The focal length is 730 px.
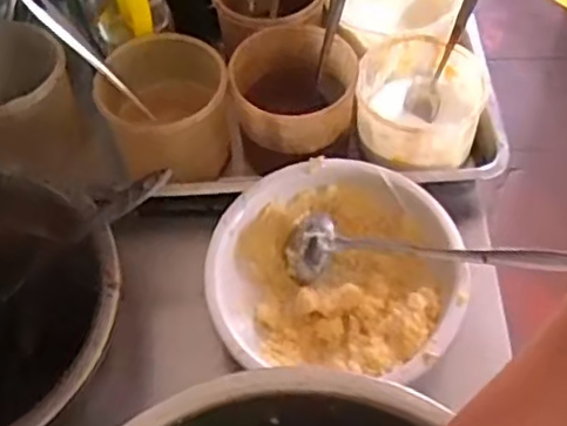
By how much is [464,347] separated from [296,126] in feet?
1.01

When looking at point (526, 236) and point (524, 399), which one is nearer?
point (524, 399)

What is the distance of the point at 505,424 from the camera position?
0.40 m

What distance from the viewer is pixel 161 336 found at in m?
0.82

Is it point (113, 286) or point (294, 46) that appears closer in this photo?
point (113, 286)

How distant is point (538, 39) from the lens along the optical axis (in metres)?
2.09

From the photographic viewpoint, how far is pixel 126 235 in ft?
2.56

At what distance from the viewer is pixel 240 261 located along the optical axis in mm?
680

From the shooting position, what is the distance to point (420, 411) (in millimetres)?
539

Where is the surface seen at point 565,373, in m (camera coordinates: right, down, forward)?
(0.149, 0.084, 0.391)

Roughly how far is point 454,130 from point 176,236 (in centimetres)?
31.4

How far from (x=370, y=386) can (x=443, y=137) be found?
0.885ft

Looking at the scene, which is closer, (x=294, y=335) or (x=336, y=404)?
(x=336, y=404)

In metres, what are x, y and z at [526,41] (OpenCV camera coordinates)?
(0.715, -0.502, 2.085)

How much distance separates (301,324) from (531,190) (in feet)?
3.79

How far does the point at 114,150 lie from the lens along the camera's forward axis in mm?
758

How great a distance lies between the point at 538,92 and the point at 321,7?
1371 millimetres

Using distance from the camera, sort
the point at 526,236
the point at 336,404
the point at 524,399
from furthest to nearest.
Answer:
the point at 526,236, the point at 336,404, the point at 524,399

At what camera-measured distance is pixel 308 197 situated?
71.4 cm

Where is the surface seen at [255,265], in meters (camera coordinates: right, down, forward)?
(-0.026, 0.049, 0.689)

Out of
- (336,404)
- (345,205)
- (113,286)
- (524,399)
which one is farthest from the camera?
(345,205)

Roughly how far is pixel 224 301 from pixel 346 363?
11.8 centimetres

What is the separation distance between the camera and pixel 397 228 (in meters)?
0.71
